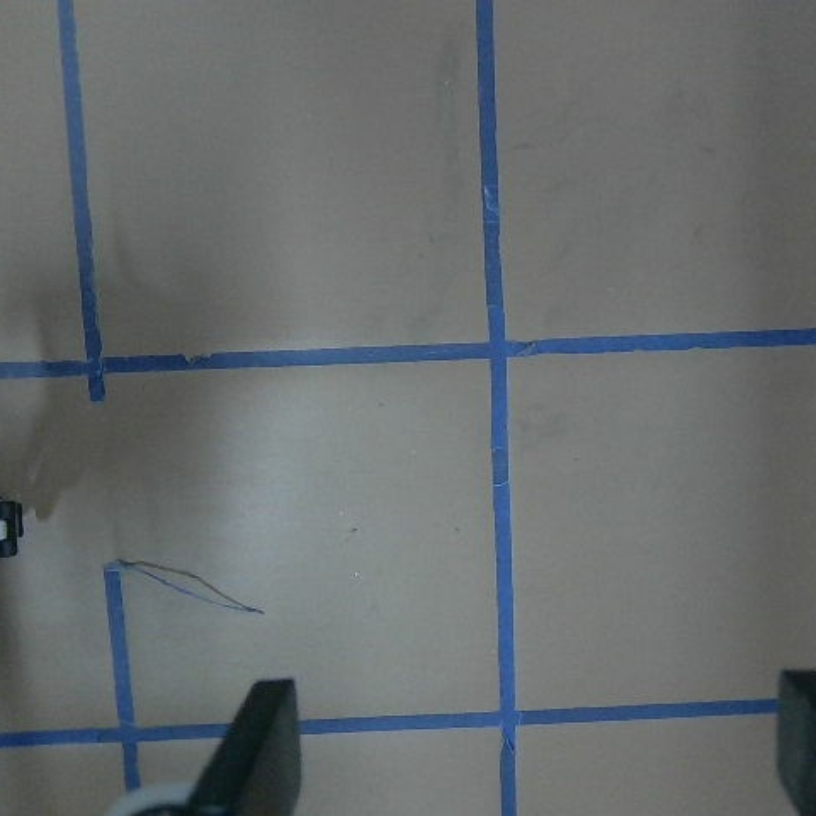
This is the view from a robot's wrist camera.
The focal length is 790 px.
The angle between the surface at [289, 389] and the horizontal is 0 deg.
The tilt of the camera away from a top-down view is 8 deg.
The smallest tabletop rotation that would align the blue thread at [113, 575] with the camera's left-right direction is 87 deg.
